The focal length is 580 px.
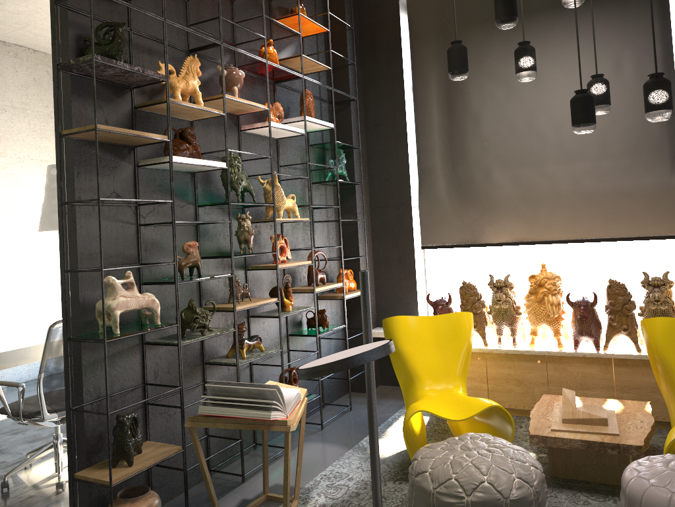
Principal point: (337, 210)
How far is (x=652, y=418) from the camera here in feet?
11.2

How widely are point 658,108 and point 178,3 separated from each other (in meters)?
2.87

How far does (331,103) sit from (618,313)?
3039mm

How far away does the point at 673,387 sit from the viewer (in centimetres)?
336

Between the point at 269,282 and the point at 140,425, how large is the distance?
1.61 metres

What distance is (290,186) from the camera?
481cm

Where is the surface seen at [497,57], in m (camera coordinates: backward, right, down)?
(-5.17, 1.42, -1.37)

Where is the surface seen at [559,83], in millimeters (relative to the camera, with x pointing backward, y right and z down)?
(-4943, 1881, -1081)

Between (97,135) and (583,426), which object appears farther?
(583,426)

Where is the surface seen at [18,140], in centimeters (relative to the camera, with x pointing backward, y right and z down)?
(-279, -152, -34)

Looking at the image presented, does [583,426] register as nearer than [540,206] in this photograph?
Yes

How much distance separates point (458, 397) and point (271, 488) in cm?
130

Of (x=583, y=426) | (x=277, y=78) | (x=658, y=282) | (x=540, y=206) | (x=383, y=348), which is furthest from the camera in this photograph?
(x=540, y=206)

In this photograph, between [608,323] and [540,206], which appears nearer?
[608,323]

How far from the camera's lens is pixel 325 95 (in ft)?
17.9

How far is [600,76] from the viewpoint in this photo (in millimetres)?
3425

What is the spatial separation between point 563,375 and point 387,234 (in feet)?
6.67

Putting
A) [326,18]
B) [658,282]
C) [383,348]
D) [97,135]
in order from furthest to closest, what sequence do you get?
[326,18] → [658,282] → [97,135] → [383,348]

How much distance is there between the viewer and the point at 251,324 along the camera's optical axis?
421cm

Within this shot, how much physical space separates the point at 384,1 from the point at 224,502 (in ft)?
14.8

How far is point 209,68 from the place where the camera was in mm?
3985

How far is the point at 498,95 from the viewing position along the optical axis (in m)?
5.17

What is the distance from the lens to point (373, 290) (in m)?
5.68
